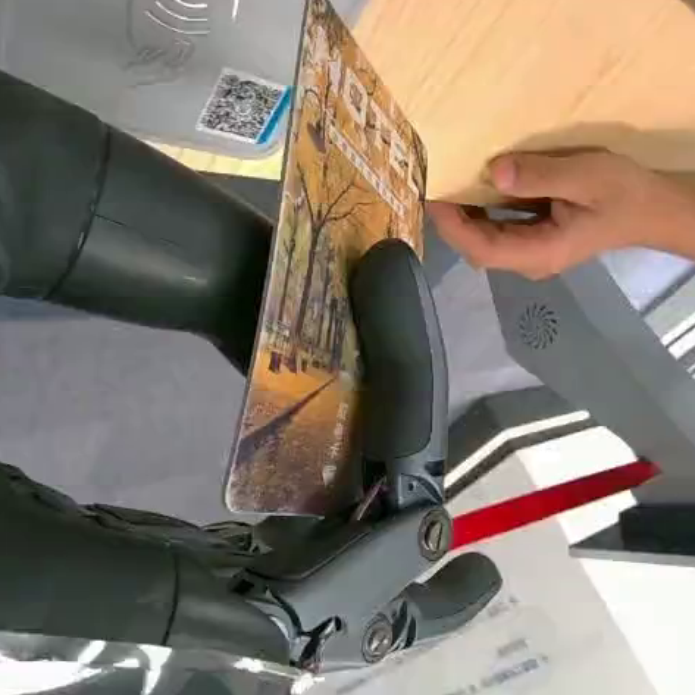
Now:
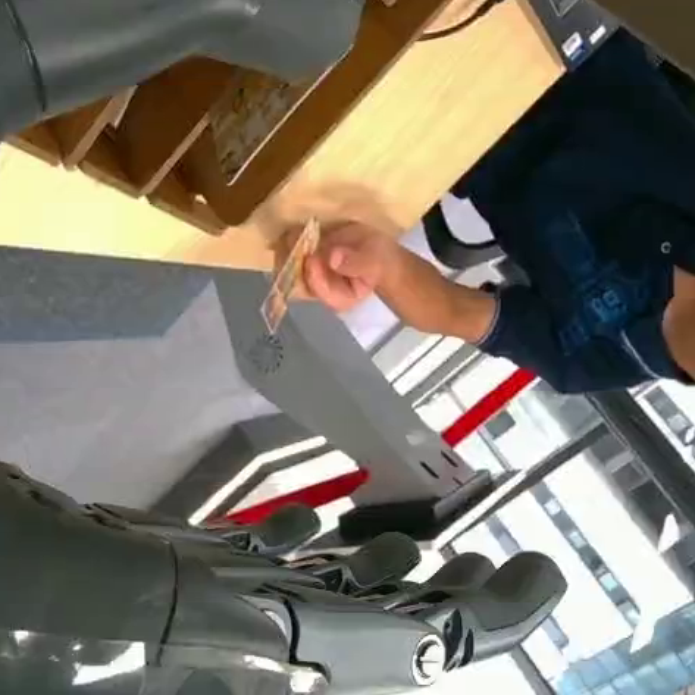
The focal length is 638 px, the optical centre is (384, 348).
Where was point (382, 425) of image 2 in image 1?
[677, 415]
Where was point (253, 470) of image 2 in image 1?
[494, 448]
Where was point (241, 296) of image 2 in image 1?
hidden
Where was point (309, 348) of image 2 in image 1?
[587, 322]
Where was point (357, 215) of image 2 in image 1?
out of view
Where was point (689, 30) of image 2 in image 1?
out of view
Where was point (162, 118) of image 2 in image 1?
out of view
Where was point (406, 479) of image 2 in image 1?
out of view
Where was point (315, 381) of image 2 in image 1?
[593, 359]
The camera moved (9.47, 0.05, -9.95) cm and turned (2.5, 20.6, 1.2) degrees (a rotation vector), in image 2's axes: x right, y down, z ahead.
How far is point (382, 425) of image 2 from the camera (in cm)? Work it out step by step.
Match in image 1: (677, 415)
Lens distortion: small
With the camera's turn undone = (677, 415) rotated by (-2.5, -20.6, -1.2) degrees = (432, 433)
Parallax in x = 432 - 382 = 50 px
Pixels from centre = 432 - 384 = 48 px
Depth = (focal length * move right - pixels from centre * move ahead) / parallax = (638 * 9.47 - 48 * (-9.95)) / 50 = (6041.86 - (-477.6)) / 50 = 6519.46 / 50 = 130.4 cm
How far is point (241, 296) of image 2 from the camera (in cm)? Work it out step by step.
Match in image 1: hidden, so can't triangulate
Estimated depth: about 139.7 cm
